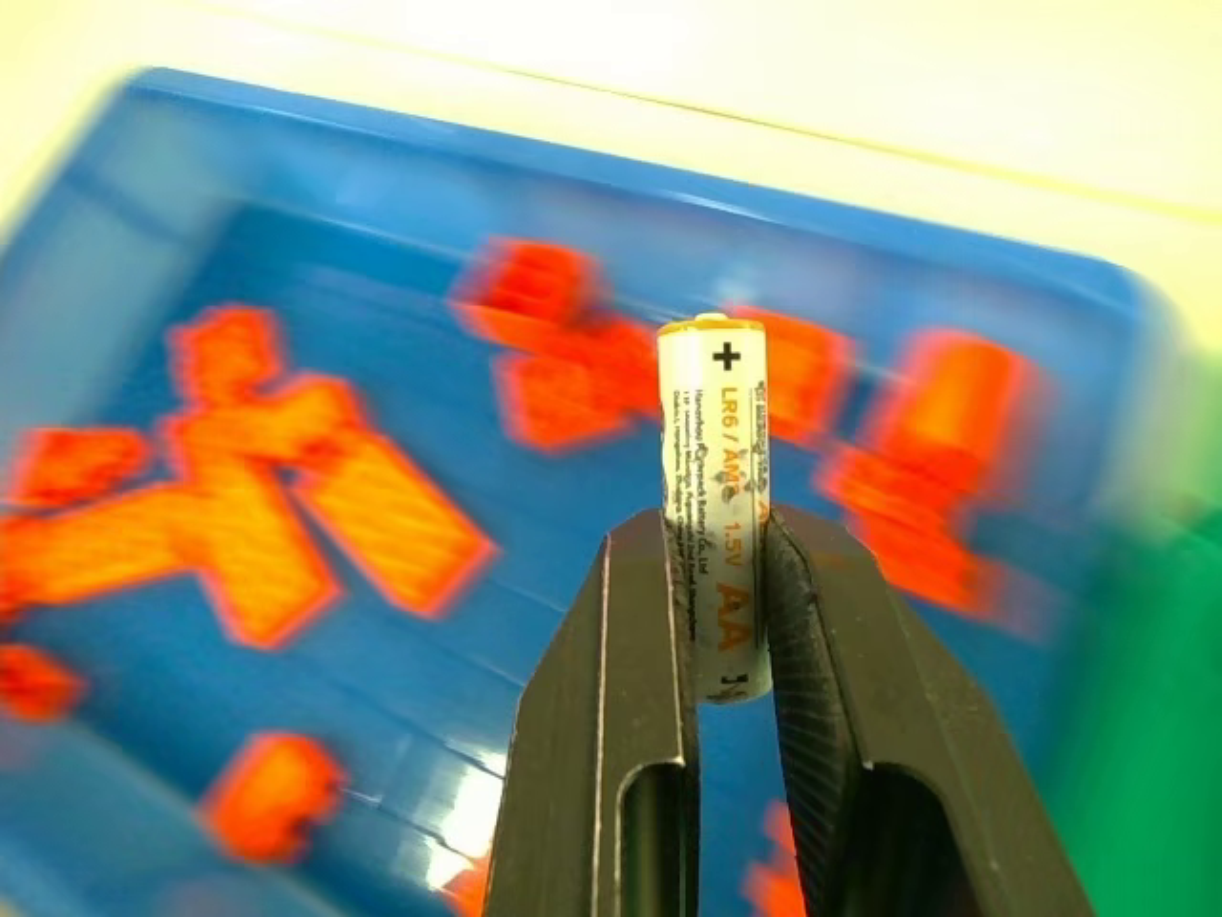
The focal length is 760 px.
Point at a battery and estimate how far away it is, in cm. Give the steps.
Position in the image: (711, 421)
Edge pixels: (710, 313), (725, 701)
Size in the image = √((725 - 710)² + (701 - 313)²) = 388 px
Real size ≈ 4.6 cm
Depth = focal length × real size / size in the image = 760 × 4.6 / 388 = 9.0 cm
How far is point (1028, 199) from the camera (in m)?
0.227
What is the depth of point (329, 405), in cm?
26.0
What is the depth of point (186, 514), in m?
0.260
